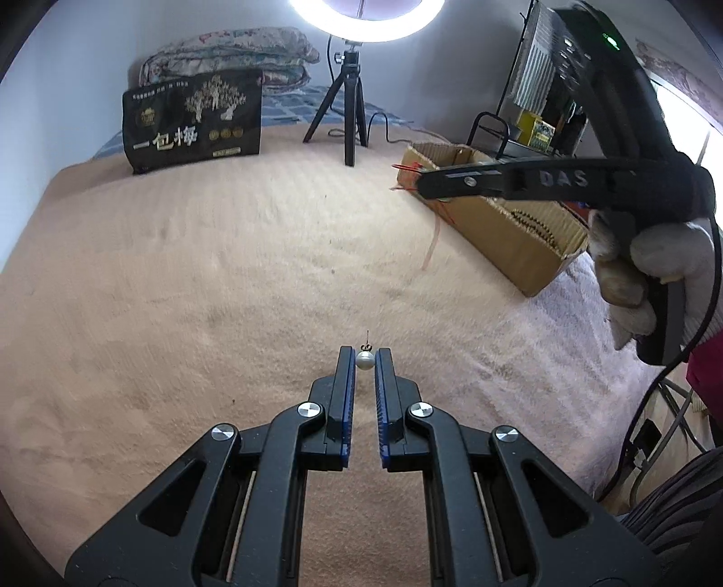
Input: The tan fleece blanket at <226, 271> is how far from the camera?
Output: 0.217 metres.
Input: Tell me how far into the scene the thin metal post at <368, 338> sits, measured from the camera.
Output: 0.199 metres.
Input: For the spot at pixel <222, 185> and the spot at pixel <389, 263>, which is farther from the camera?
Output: The spot at pixel <222, 185>.
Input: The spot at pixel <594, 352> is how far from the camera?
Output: 0.228 metres.
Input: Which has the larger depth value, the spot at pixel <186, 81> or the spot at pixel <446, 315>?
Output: The spot at pixel <186, 81>.
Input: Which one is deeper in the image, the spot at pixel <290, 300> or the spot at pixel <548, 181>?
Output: The spot at pixel <290, 300>.
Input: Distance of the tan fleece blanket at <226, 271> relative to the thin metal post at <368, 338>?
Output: 0.130 metres.
